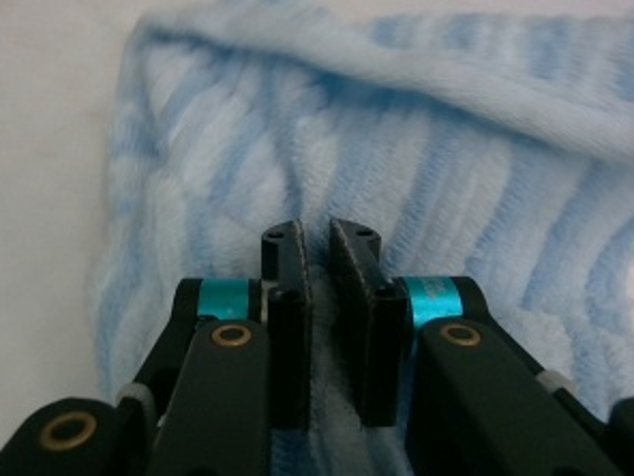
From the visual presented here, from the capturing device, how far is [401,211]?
122 mm

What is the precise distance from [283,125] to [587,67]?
8.4cm

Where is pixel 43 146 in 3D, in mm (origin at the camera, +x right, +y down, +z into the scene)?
(-98, -33, 157)

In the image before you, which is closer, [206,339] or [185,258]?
[206,339]

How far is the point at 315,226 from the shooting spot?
0.124 metres

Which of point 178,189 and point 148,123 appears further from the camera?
point 148,123

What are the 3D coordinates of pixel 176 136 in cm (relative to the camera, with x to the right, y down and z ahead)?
(-4.3, -3.1, 14.0)

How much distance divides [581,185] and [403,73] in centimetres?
5.1

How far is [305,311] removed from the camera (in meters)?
0.079

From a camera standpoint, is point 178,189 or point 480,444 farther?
point 178,189

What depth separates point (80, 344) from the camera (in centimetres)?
12.7

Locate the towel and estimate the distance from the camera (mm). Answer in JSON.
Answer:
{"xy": [457, 149], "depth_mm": 125}

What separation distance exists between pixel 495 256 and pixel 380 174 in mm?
35

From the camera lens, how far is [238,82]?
0.489 feet

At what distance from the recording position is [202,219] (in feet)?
0.412

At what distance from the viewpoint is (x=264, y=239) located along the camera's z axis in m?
0.099

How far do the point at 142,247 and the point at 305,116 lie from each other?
60 mm

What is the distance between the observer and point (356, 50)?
5.22 inches
